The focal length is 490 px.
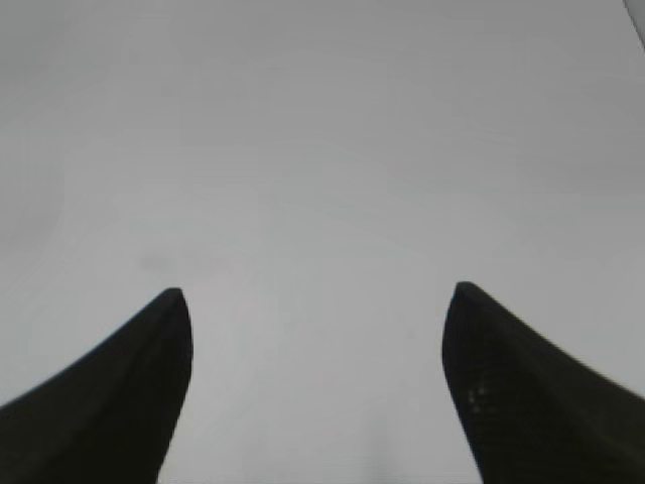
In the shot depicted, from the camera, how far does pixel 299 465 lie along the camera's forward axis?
27.4cm

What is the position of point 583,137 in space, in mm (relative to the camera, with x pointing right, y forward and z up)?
(191, 369, 64)

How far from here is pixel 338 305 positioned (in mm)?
315

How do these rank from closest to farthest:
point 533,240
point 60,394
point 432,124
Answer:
1. point 60,394
2. point 533,240
3. point 432,124

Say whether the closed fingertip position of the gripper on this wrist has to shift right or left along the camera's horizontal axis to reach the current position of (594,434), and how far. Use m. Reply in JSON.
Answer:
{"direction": "right", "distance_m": 0.036}

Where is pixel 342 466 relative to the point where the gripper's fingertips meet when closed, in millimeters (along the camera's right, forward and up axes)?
(11, 152, -108)

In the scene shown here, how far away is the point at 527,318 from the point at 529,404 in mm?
248

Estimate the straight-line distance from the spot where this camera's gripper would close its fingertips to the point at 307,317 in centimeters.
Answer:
19.4

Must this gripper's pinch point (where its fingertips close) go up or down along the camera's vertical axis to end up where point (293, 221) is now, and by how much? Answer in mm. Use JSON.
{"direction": "up", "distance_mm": 27}

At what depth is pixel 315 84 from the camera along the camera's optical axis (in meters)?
0.397

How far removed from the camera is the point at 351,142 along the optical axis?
371 millimetres

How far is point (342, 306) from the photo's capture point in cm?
31.5

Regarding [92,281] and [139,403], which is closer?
[139,403]

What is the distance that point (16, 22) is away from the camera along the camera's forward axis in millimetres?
432

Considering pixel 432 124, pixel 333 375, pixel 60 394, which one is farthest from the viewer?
pixel 432 124

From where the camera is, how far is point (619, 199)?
13.62 inches

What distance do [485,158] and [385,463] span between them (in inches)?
8.53

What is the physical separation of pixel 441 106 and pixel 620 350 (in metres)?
0.206

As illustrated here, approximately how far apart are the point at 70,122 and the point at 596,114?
1.317ft

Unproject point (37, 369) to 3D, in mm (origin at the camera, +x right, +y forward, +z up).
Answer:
(-173, 300, -88)

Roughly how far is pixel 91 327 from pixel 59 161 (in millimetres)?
133

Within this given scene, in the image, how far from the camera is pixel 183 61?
1.342ft

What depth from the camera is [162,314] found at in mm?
102

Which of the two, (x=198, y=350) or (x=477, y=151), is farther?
(x=477, y=151)

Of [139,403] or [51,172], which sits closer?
[139,403]

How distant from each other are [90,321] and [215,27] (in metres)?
0.261

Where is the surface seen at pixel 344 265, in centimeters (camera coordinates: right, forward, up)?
(1.3, 32.7, -2.8)
